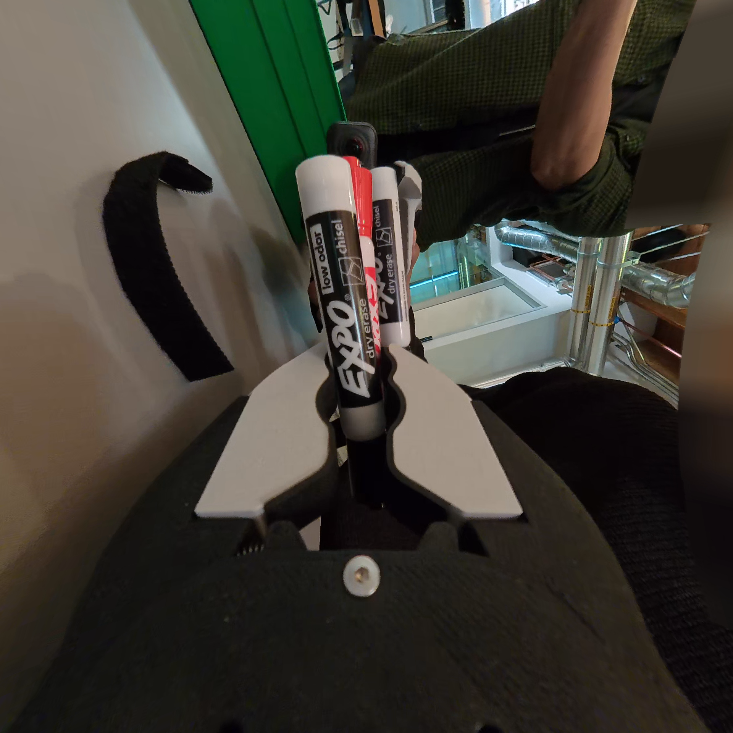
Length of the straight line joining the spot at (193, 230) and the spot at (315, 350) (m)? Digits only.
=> 0.111
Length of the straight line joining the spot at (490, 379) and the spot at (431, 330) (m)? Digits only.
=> 0.866
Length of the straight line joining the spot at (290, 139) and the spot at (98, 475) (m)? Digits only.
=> 0.355
